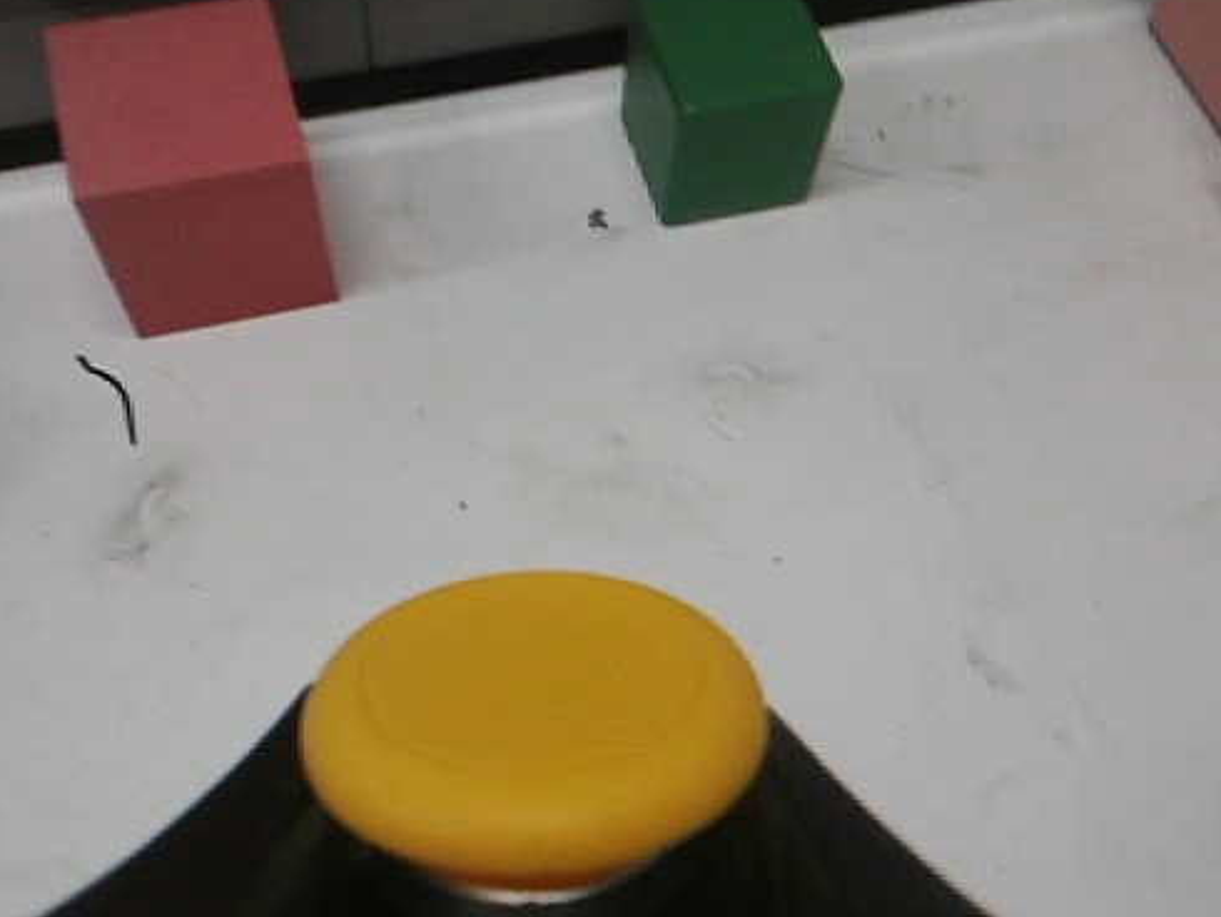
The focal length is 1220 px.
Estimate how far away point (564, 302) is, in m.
0.37
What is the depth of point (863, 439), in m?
0.35
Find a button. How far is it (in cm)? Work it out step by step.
Pixel: (517, 728)
Edge pixels: (302, 730), (766, 730)
Size in pixels = 766 - 302 = 464 px
True size ~ 3.7 cm
Depth = focal length * true size / size in pixels = 1220 * 3.7 / 464 = 9.7 cm
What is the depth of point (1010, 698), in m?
0.32
